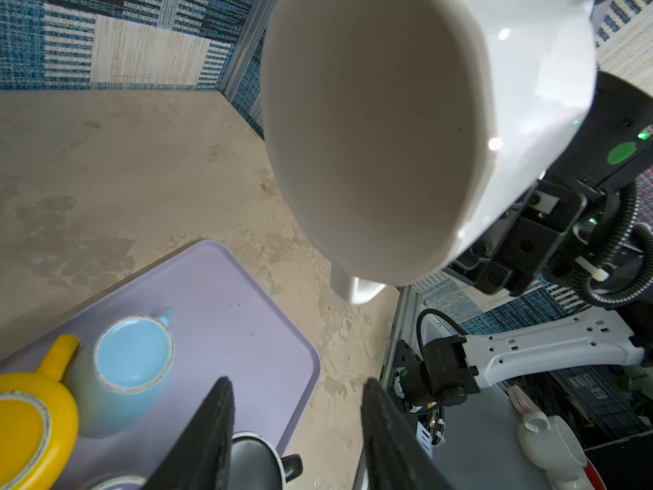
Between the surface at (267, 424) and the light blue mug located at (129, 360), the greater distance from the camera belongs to the surface at (267, 424).
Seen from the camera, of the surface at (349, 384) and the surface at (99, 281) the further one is the surface at (349, 384).
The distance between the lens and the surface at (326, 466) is three hundred seventy-six millimetres.
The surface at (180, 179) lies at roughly four hundred sixty-nine millimetres from the camera.
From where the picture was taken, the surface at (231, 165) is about five hundred seventy-nine millimetres away.
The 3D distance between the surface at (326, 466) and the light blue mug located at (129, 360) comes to two hundred ninety-eight millimetres.
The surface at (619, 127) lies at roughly one hundred eighty-two millimetres from the camera.
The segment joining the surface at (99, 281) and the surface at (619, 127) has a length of four hundred eighty-two millimetres.
